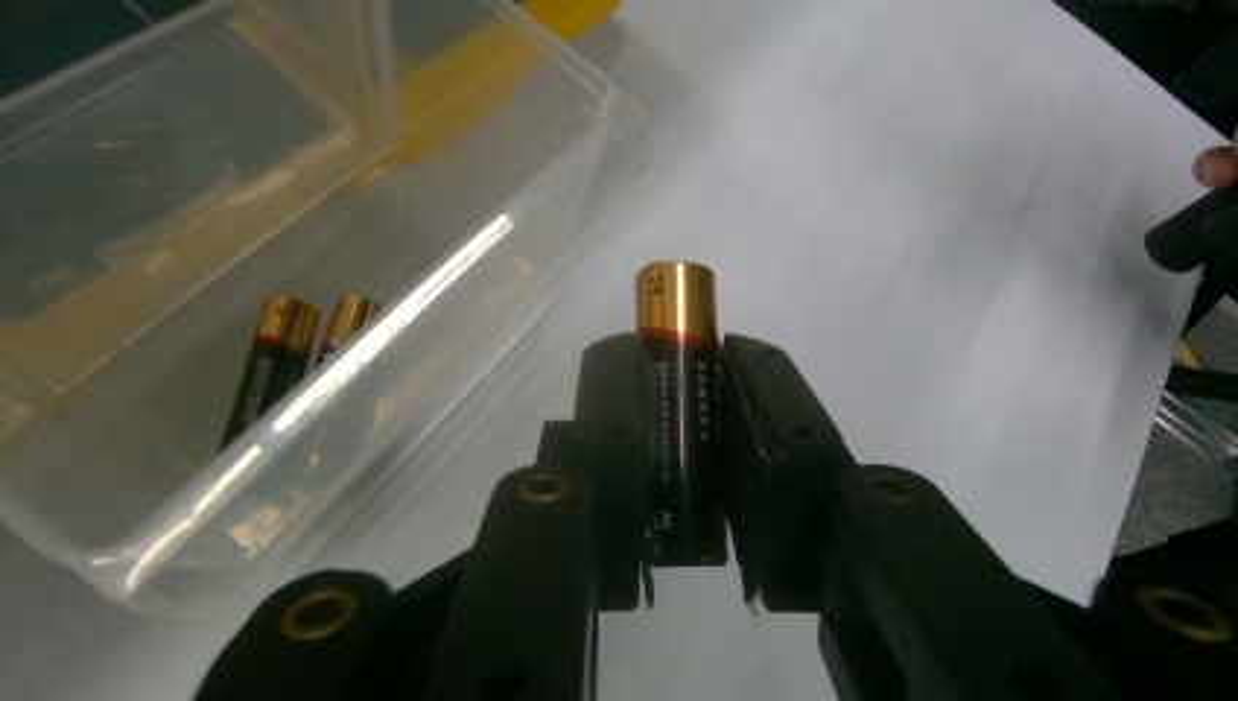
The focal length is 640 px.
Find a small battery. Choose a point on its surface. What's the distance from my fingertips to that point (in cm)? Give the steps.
Where the fingertips would meet: at (673, 392), depth ≈ 11.4 cm
Small battery: at (675, 313), depth ≈ 9.2 cm
Forward = object depth - fingertip depth = 9.2 - 11.4 = -2.2 cm
Right of the fingertips ≈ -0.1 cm
Down from the fingertips ≈ -1.3 cm
Distance = √(forward² + right² + down²) = √((-2.2)² + (-0.1)² + (-1.3)²) = 2.6 cm
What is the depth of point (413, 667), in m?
0.06
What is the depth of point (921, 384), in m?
0.25
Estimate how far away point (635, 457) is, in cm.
7.2
